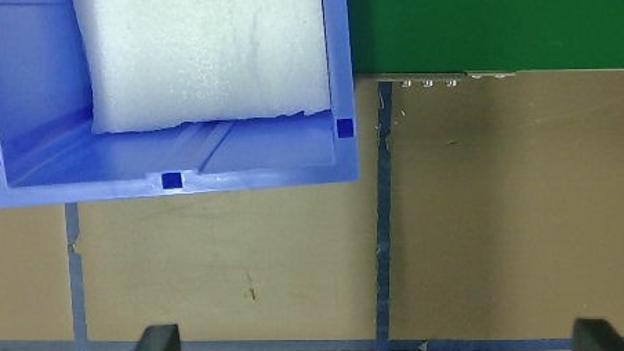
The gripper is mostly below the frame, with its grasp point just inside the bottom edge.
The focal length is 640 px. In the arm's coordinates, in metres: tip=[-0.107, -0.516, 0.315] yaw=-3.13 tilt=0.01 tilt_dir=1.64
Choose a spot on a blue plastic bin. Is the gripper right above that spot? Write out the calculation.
Blue plastic bin: at (24, 53)
Spot straight below the gripper: (347, 173)
Gap right in the picture ~ -0.183 m
Gap up in the picture ~ 0.066 m
Picture right, in the arm's axes = (cos(yaw), sin(yaw)) = (cos(-3.13), sin(-3.13)) = (-1.000, -0.012)
Picture up, in the arm's axes = (-sin(yaw), cos(yaw)) = (0.012, -1.000)
Move = gap right * picture right + gap up * picture up = -0.183 * (-1.000, -0.012) + 0.066 * (0.012, -1.000) = (0.184, -0.064) m
Target = tip + move = (-0.107, -0.516) + (0.184, -0.064) = (0.077, -0.580) m
Length of the move = sqrt(0.184**2 + (-0.064)**2) = 0.195 m
Lined up (within 0.02 m)? 0.195 >= 0.02, so no
